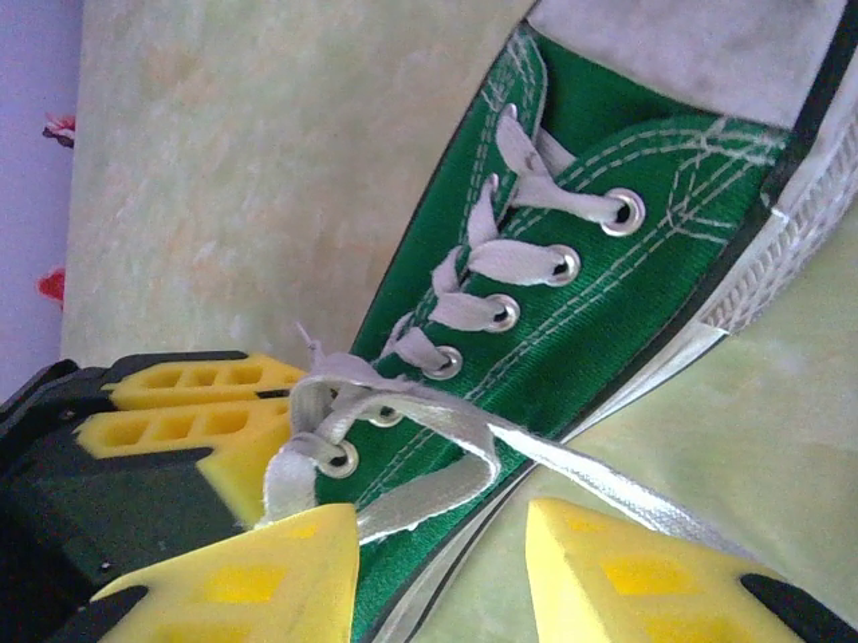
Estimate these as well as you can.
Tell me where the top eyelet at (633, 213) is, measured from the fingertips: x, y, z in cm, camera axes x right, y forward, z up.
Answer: (3.8, 1.0, 5.8)
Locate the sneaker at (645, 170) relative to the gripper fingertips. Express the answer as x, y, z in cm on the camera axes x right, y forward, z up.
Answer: (3.9, 0.7, 6.6)
